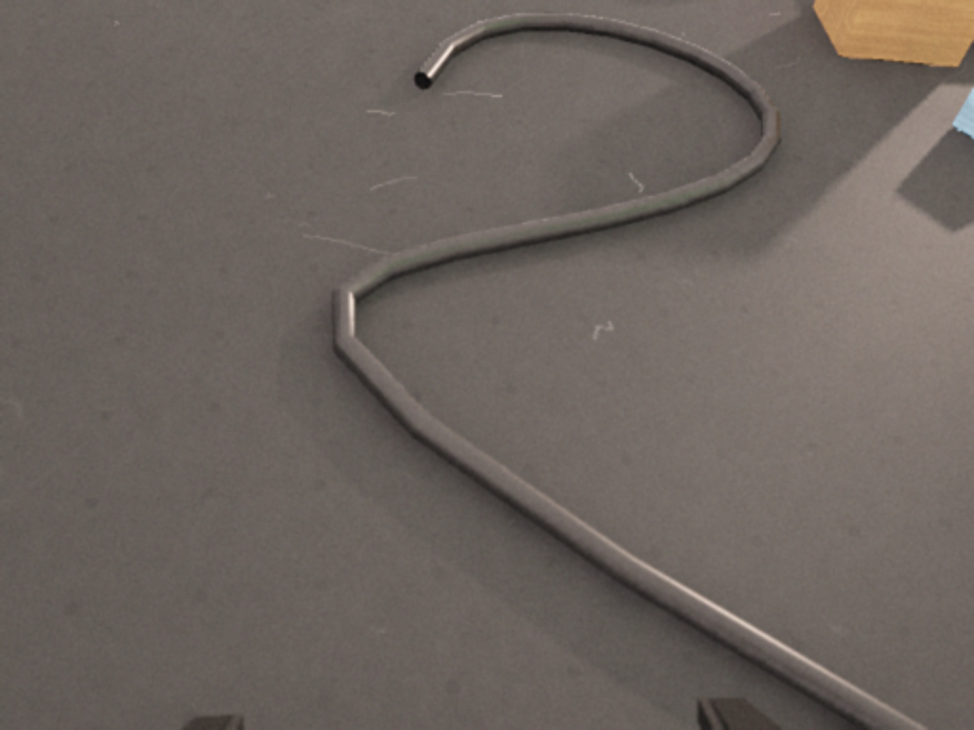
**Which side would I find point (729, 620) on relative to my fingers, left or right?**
Right

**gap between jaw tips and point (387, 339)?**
3.8 inches

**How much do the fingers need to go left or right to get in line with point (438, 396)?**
Left 0.3 inches

